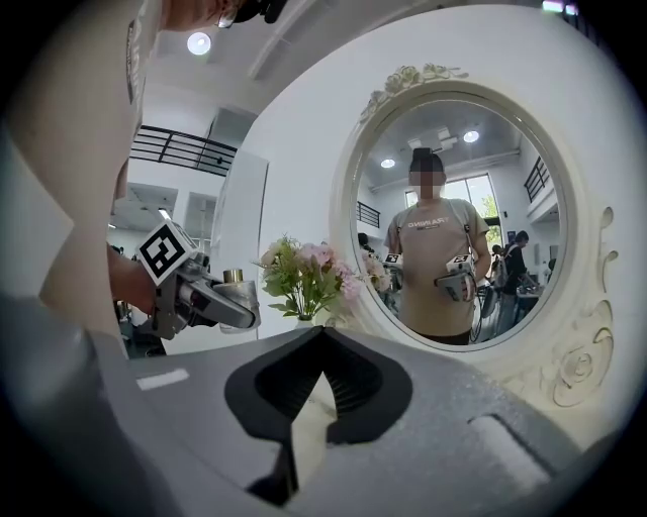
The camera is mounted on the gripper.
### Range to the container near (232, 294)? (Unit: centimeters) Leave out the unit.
19.2

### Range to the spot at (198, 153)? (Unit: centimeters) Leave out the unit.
212.3

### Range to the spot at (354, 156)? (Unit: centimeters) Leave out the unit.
36.4

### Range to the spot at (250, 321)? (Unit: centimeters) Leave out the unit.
18.6

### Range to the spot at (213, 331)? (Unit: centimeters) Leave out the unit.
73.0

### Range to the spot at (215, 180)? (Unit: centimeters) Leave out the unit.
232.5

